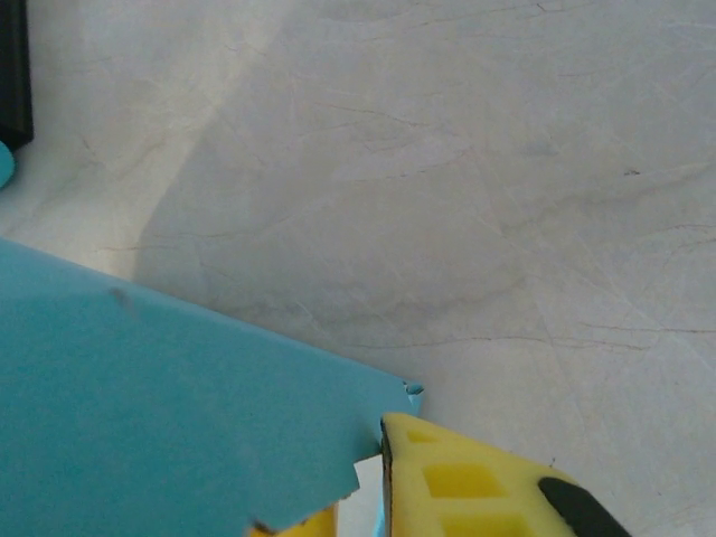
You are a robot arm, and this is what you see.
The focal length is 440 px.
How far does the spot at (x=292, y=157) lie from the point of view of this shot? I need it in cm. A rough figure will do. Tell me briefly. 22 cm from the camera.
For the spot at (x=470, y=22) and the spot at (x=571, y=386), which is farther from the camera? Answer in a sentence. The spot at (x=470, y=22) is the farther one.
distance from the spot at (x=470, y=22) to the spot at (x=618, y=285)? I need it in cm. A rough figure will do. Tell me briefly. Best guess: 13 cm.
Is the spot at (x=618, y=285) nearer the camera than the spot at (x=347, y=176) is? yes
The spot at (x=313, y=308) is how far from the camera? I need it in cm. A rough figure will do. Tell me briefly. Roughly 21 cm from the viewpoint.
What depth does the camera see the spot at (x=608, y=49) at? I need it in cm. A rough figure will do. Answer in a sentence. I'd estimate 17 cm.
